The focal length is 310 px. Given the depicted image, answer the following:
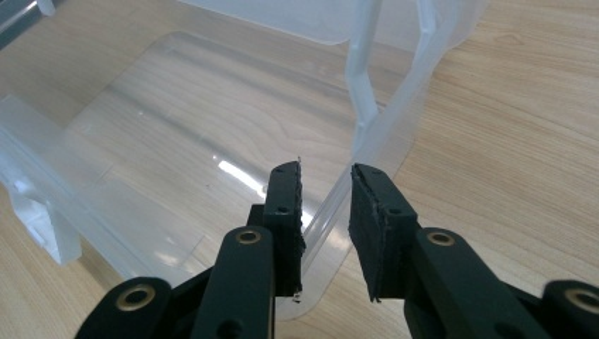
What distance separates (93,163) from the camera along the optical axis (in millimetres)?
279

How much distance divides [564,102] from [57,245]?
33.3 centimetres

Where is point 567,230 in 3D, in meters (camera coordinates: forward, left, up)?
(0.176, -0.155, -0.036)

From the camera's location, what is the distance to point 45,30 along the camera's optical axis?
1.374 ft

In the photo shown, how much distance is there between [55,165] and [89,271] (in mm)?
125

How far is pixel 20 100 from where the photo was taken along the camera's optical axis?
35.0 centimetres

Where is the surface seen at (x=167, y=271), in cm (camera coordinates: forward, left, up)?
(21.3, 9.2, -7.1)

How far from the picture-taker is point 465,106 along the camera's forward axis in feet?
0.749

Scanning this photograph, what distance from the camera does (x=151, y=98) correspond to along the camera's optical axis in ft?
1.003

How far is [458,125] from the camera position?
8.75 inches

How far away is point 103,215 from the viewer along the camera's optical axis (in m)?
0.248

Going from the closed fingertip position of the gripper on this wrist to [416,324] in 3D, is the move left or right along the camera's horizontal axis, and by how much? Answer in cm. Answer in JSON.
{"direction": "right", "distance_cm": 1.8}

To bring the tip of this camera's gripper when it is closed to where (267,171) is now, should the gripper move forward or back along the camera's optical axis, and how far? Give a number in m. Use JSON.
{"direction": "forward", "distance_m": 0.124}

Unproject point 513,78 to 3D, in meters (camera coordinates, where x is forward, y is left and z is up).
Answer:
(0.231, -0.163, 0.069)

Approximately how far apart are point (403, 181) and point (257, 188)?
0.105 meters

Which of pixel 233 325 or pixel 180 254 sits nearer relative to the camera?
pixel 233 325

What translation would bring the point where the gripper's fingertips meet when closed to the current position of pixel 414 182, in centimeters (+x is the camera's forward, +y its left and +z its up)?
(9.6, -7.0, -0.3)

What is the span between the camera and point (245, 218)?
0.727ft

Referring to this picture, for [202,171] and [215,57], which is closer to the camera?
[202,171]

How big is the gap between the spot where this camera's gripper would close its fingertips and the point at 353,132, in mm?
135

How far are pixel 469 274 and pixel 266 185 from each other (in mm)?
181

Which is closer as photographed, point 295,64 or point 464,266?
point 464,266

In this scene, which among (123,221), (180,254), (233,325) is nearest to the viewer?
(233,325)

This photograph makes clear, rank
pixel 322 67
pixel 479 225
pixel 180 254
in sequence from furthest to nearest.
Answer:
pixel 322 67
pixel 180 254
pixel 479 225

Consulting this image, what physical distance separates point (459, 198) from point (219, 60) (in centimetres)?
25.3

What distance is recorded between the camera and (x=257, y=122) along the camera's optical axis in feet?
0.860

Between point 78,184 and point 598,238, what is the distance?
14.82 inches
